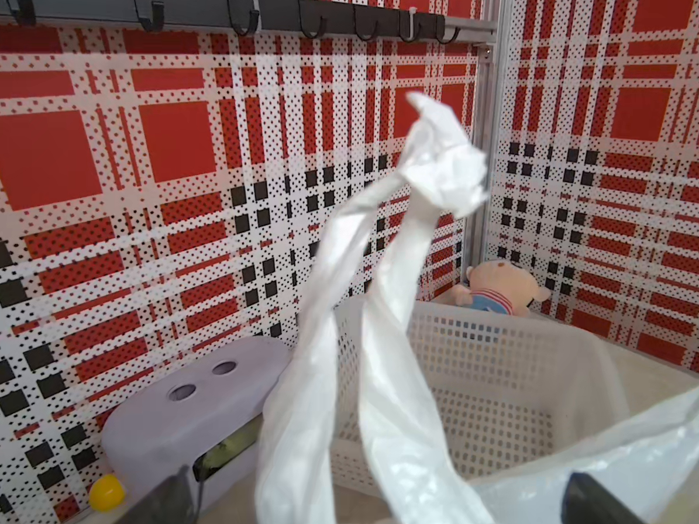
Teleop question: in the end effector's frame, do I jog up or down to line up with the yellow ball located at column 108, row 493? Down
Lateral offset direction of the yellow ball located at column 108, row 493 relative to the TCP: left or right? Left
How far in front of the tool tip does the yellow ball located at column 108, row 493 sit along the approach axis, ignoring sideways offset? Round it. 0.18 metres
